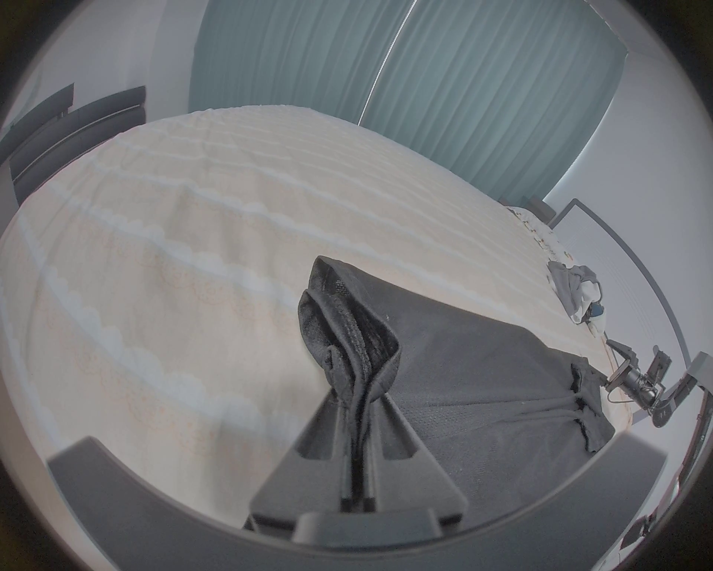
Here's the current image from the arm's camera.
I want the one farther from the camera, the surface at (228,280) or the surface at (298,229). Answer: surface at (298,229)
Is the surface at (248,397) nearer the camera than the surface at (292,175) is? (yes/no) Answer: yes
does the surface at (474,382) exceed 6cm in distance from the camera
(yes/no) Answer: yes
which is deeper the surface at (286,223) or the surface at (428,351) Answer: surface at (286,223)
